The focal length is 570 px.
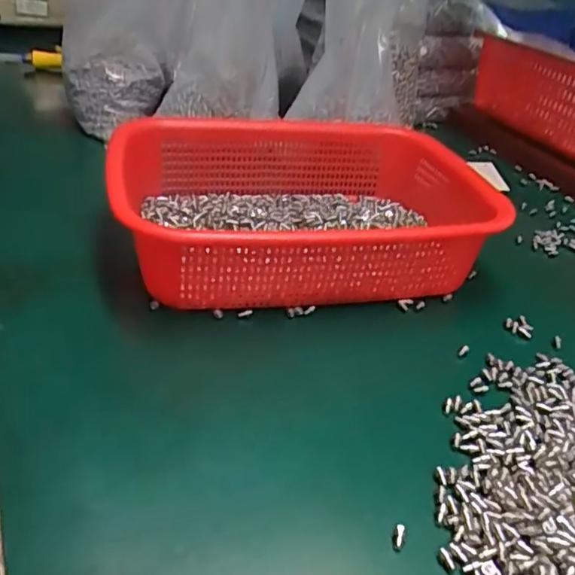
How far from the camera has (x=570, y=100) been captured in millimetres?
630

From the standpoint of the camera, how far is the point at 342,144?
0.538 metres

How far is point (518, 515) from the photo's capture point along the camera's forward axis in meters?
0.273

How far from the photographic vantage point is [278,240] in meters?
0.352

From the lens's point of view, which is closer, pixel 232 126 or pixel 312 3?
pixel 232 126

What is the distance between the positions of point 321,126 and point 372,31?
0.106 m

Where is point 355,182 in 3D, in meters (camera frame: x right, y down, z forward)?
(0.067, -0.103, 0.561)

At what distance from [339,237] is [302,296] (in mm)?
58

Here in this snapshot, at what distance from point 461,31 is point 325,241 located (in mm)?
514

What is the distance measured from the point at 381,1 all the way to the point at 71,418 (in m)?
0.431

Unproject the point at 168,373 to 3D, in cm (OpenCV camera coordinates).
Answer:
(-8.3, 6.0, 39.7)

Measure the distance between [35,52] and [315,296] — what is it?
739mm

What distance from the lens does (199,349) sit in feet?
1.303

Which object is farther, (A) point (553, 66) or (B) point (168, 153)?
(A) point (553, 66)

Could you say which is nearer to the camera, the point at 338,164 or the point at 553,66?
the point at 338,164

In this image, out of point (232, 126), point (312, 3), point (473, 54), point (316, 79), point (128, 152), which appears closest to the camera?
point (128, 152)

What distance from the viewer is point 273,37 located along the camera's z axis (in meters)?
0.617

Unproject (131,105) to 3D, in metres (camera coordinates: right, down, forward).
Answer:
(-0.177, -0.206, 0.648)

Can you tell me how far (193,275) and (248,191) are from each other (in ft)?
0.644

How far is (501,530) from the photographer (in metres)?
0.269

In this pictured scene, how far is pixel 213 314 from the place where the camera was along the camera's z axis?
392 millimetres

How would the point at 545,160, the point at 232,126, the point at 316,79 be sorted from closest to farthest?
the point at 232,126 < the point at 316,79 < the point at 545,160

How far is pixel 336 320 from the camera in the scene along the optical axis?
41.1 cm
